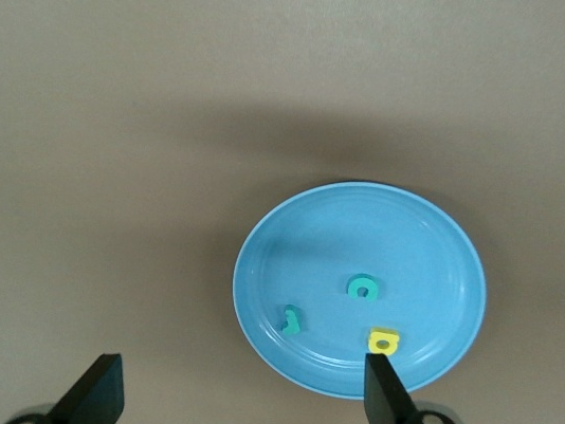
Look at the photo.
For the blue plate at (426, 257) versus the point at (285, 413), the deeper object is the point at (285, 413).
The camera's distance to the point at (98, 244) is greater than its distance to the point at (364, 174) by 54mm.
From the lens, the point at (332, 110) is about 308mm away.
